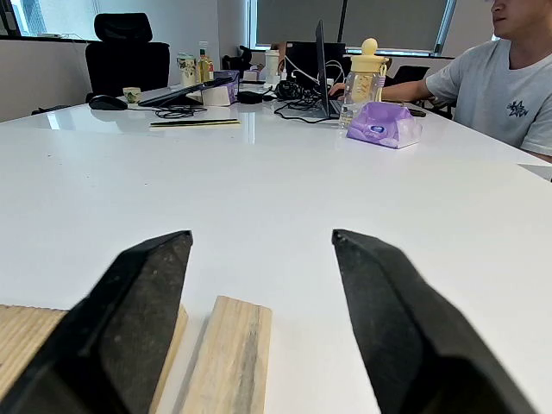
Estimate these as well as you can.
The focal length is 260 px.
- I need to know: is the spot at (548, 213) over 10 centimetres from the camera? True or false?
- True.
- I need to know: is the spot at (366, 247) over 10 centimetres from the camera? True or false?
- False.
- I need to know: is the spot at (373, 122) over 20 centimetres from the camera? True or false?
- True.
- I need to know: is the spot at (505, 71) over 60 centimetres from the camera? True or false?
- True.
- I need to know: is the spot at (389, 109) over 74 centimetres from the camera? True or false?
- False.
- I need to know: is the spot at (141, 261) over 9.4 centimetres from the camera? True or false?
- False.
